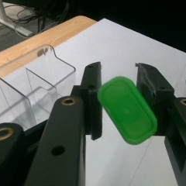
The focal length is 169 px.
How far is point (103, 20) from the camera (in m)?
0.560
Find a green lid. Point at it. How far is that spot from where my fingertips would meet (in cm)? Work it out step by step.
Where the fingertips would meet: pixel (115, 85), depth ≈ 10.8 cm
Green lid: pixel (127, 111), depth ≈ 8.0 cm
Ahead = object depth - fingertip depth = 8.0 - 10.8 = -2.8 cm
Right of the fingertips ≈ 0.5 cm
Down from the fingertips ≈ 1.3 cm
Straight-line distance = √(ahead² + right² + down²) = √((-2.8)² + 0.5² + 1.3²) = 3.1 cm
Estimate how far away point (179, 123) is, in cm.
7.1
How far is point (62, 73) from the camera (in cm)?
26.2
